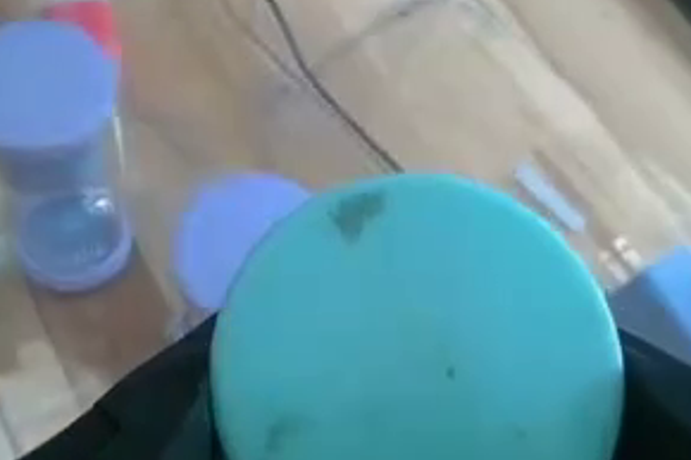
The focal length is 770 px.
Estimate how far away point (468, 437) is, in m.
0.08
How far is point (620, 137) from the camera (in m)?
0.37
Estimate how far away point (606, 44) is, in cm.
40.2
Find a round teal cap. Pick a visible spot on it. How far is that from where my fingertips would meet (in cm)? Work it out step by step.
Where the fingertips would meet: at (412, 334), depth ≈ 10.9 cm
Round teal cap: at (420, 358), depth ≈ 8.0 cm
Forward = object depth − fingertip depth = 8.0 − 10.9 = -2.9 cm
Right of the fingertips ≈ -0.2 cm
Down from the fingertips ≈ -0.2 cm
Distance = √(forward² + right² + down²) = √((-2.9)² + (-0.2)² + (-0.2)²) = 2.9 cm
